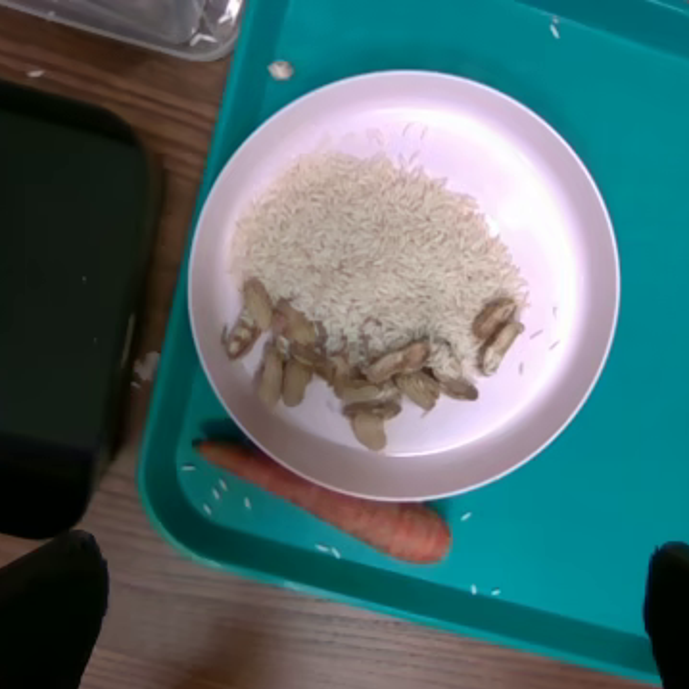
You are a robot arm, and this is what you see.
Query: need width of the white plate at pixel x=403, y=114
(in m)
Result: 0.19 metres.
Query: distance camera the carrot at pixel x=403, y=528
(in m)
Result: 0.29 metres.
Query: What's the spatial distance between the white plate at pixel x=403, y=114 and the carrot at pixel x=403, y=528? (in m)
Result: 0.19 metres.
